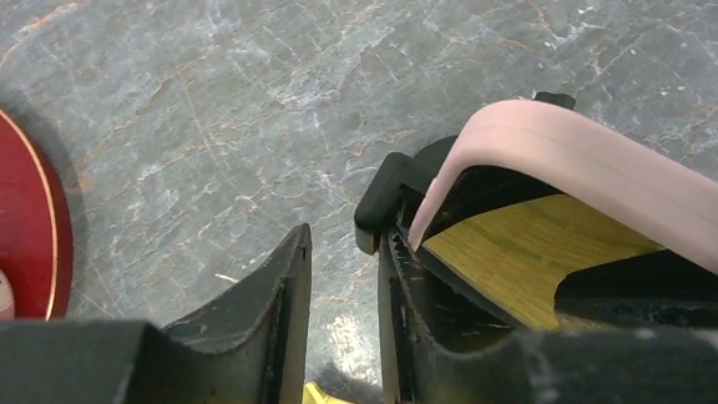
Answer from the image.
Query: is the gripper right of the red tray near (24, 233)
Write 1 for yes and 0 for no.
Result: 1
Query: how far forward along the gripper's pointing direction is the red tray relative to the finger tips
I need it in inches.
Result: 4.8 in
